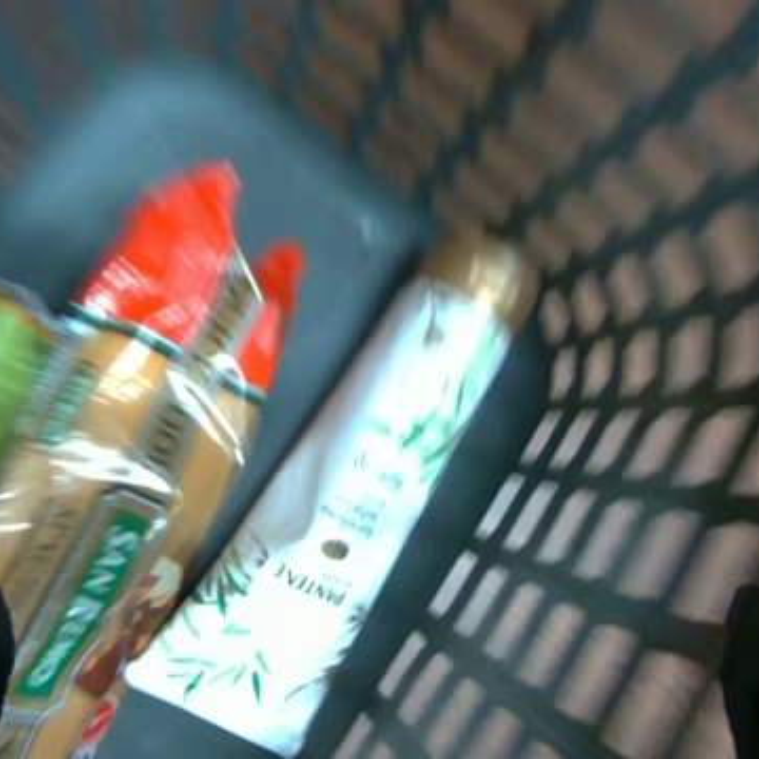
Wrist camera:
Prompt: Work out the vector from the gripper's fingertips to the white bottle, giving x, y, z in inches along the camera axes x right, y down, z forward.
Response: (-1.6, 2.8, 6.3)

